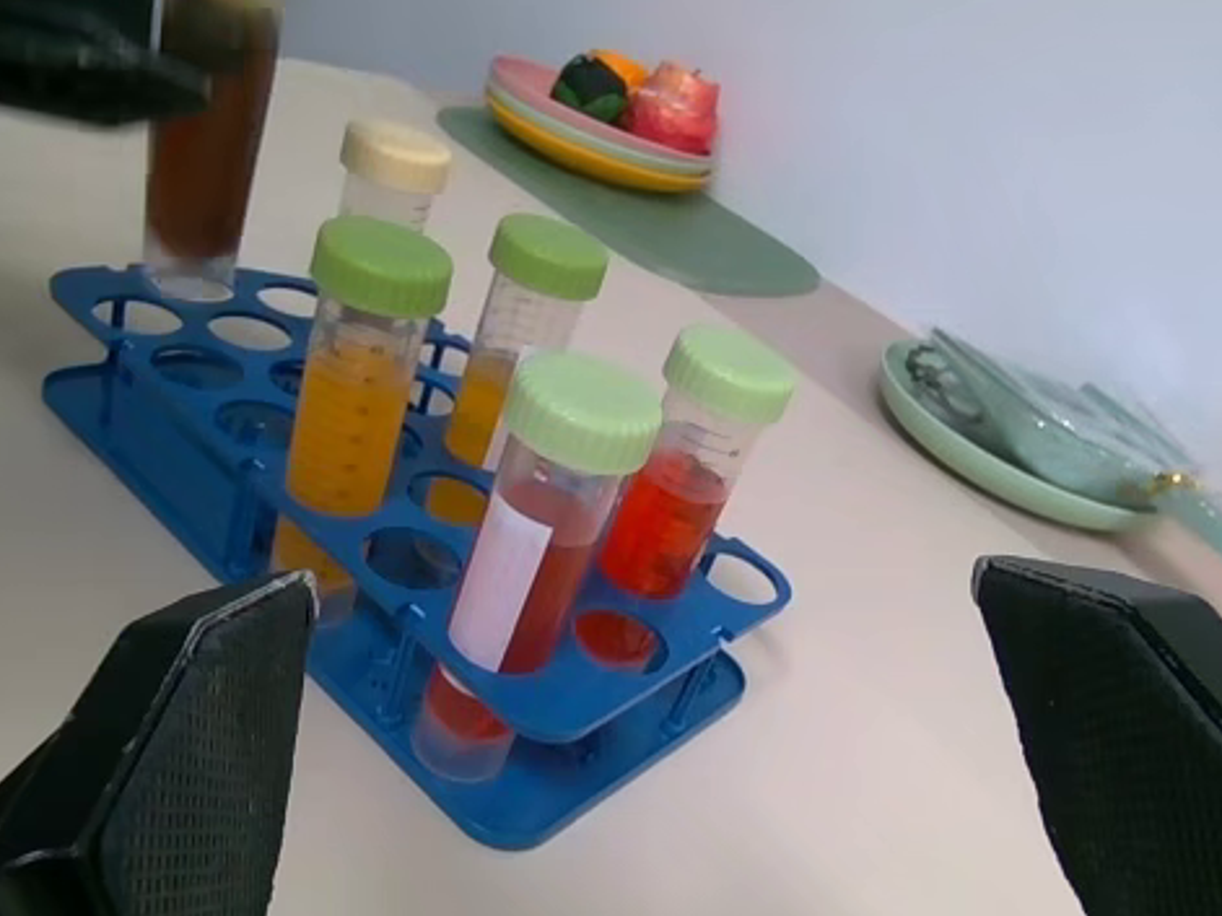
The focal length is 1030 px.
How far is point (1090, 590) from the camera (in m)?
0.084
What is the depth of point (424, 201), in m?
0.328
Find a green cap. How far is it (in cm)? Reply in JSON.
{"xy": [579, 408], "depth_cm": 21.8}
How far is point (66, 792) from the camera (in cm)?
6.3
